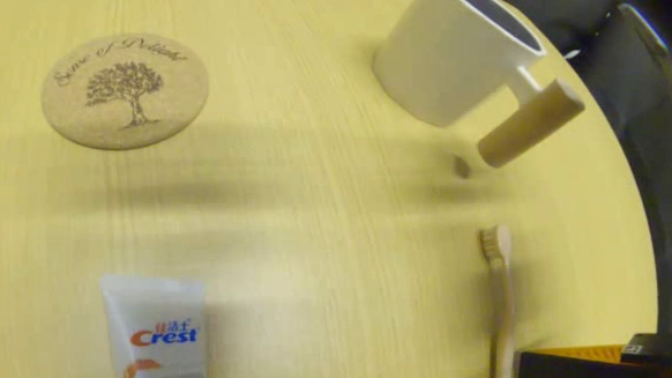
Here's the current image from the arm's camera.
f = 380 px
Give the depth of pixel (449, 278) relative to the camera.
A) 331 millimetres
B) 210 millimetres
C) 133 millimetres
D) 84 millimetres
B
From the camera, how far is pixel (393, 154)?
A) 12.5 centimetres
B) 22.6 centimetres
B
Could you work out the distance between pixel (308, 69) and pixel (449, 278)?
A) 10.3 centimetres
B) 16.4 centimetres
B
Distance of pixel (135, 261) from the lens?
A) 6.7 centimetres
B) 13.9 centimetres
B
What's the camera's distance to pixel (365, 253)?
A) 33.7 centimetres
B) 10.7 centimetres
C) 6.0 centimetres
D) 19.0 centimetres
D
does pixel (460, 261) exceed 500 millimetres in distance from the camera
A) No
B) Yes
A
